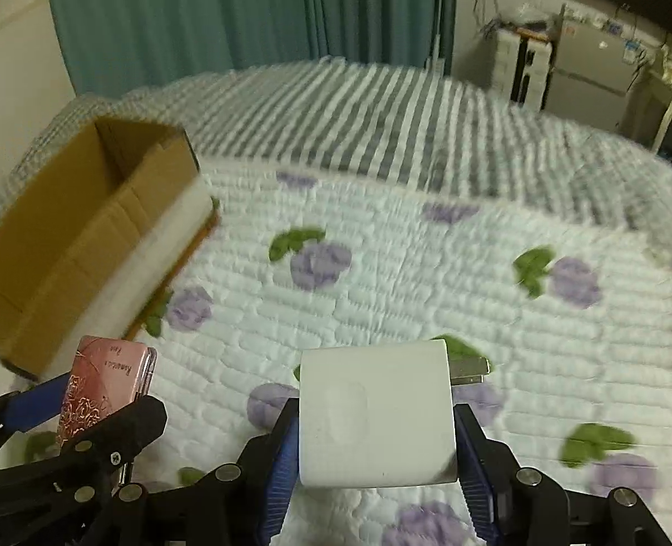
* **estimated 3D distance, the surface at (237, 249) to the surface at (413, 294):** 14.9 centimeters
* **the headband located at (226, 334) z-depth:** Can't see any headband
* **viewer distance to the grey striped blanket located at (380, 113):** 34.8 centimeters
* **greater camera distance (the surface at (385, 316), the white plug-in charger):** The surface at (385, 316)
* **far object the surface at (330, 108) vs the surface at (442, 303):** The surface at (330, 108)
